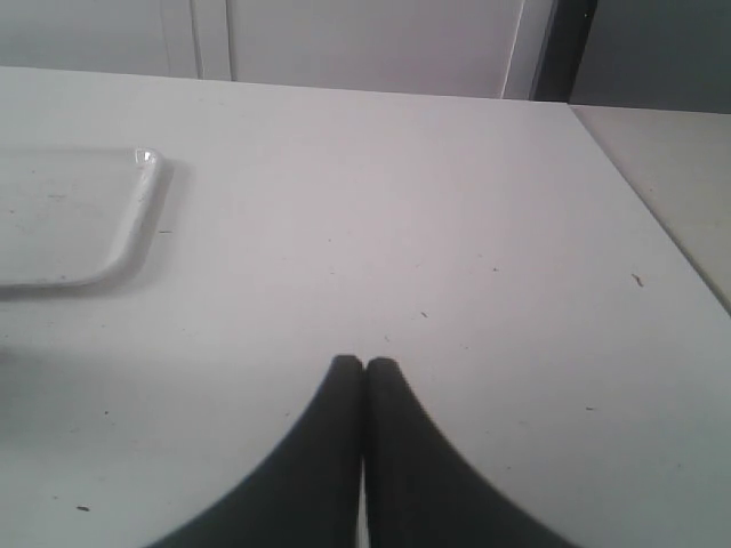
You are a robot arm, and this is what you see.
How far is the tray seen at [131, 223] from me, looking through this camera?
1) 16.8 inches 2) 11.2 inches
1
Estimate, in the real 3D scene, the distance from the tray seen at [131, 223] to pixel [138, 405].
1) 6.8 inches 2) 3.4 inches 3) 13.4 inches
1
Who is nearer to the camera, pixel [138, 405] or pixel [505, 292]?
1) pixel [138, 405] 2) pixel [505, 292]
1
